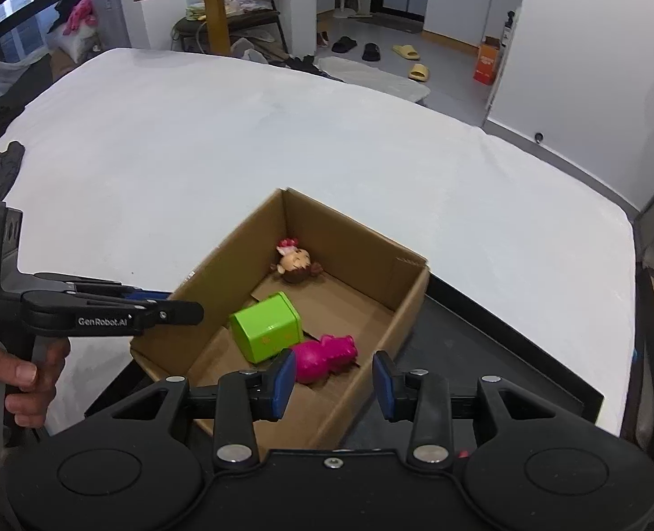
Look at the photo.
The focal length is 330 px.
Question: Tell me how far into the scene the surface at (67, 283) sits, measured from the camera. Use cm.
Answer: 20

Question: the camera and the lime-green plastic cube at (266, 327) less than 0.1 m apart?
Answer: no

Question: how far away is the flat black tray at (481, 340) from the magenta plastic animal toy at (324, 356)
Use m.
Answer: 0.18

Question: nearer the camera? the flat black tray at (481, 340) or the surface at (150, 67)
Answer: flat black tray at (481, 340)

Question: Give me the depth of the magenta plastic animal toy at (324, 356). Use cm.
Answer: 28

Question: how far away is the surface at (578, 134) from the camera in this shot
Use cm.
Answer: 109

